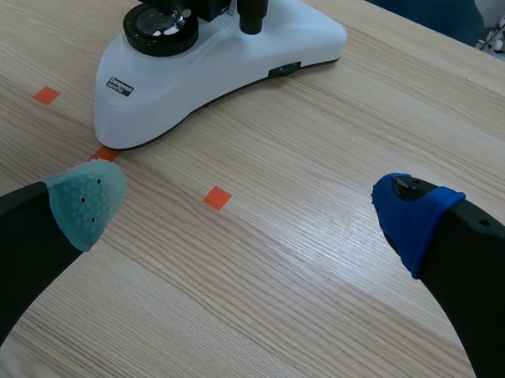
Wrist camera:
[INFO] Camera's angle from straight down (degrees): 27 deg
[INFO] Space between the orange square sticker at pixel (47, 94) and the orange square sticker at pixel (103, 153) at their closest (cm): 8.3 centimeters
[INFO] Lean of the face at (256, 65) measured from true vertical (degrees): 7 deg
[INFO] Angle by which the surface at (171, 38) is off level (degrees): 13 deg
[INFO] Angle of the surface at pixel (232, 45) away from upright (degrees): 48 deg
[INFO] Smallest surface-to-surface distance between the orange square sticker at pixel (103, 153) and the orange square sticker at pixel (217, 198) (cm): 9.6 centimeters
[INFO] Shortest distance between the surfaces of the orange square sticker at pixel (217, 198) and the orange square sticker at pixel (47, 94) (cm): 19.6 centimeters
